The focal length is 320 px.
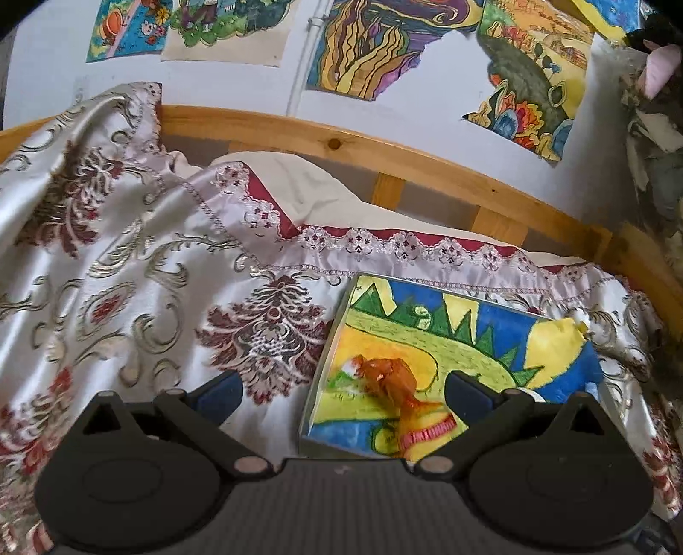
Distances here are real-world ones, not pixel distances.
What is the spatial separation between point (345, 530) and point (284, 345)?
284 mm

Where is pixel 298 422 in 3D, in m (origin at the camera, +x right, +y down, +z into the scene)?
(-0.039, 0.107, 0.252)

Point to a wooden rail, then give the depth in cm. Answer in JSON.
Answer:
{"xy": [342, 143], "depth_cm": 47.2}

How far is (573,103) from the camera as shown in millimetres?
431

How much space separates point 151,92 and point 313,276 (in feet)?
1.370

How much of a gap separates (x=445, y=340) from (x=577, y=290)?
1.009 feet

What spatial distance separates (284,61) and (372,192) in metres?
0.296

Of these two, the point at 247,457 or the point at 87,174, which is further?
the point at 87,174

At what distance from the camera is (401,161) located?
0.484 meters

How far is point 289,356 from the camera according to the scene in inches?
12.17

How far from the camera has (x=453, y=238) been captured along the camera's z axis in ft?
1.502

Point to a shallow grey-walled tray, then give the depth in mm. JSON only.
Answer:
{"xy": [321, 363], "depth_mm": 289}

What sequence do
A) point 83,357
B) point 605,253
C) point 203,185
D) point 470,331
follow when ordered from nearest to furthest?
point 83,357 → point 203,185 → point 470,331 → point 605,253

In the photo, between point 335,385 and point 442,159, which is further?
point 442,159

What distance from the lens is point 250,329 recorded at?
1.082 ft

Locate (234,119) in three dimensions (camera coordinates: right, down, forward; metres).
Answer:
(-0.186, -0.298, 0.450)

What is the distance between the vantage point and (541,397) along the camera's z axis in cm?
31.2

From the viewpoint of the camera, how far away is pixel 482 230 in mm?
537

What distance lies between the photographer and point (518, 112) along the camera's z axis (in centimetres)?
47.0
